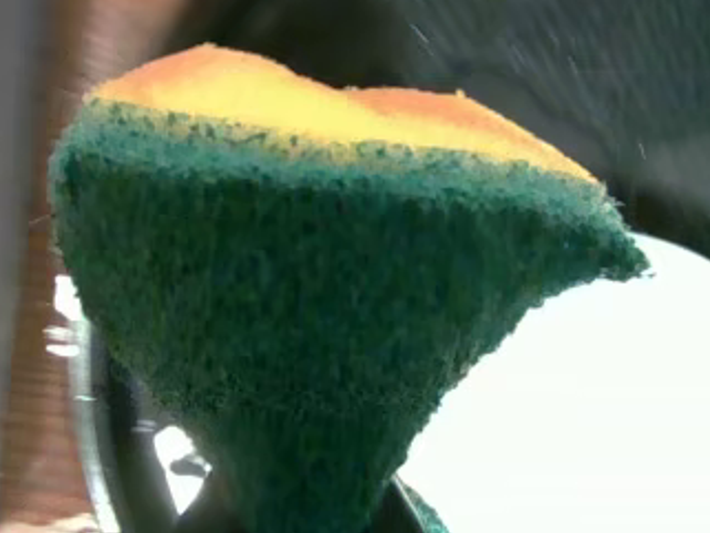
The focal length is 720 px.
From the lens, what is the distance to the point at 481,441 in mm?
253

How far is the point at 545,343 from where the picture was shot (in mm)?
244

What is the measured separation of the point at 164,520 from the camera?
235 mm

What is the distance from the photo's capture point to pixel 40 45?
183 millimetres

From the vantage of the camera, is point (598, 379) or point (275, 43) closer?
point (275, 43)

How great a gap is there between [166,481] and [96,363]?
47 mm

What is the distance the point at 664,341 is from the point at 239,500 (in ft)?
0.691

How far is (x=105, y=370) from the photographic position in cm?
21.3

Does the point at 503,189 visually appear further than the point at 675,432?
No

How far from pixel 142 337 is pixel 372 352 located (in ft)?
0.071

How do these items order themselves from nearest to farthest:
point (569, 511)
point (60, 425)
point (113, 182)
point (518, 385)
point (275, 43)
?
1. point (113, 182)
2. point (275, 43)
3. point (60, 425)
4. point (518, 385)
5. point (569, 511)

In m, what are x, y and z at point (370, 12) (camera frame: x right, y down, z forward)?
(0.004, -0.070, 0.195)

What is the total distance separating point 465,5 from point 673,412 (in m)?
0.159

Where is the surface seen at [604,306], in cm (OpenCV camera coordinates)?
(8.1, 1.3, 24.3)

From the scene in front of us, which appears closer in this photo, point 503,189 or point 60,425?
point 503,189

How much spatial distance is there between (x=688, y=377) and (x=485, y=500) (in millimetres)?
82

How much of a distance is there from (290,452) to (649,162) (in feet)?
0.636

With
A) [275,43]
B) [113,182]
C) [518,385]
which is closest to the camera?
[113,182]

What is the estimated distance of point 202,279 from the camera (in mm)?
63

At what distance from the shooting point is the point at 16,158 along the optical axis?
19.1 cm

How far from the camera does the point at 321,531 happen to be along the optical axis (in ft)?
0.238

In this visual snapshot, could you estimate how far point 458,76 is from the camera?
20.7 centimetres

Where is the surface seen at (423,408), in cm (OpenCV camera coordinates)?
(0.7, 1.4, 7.2)
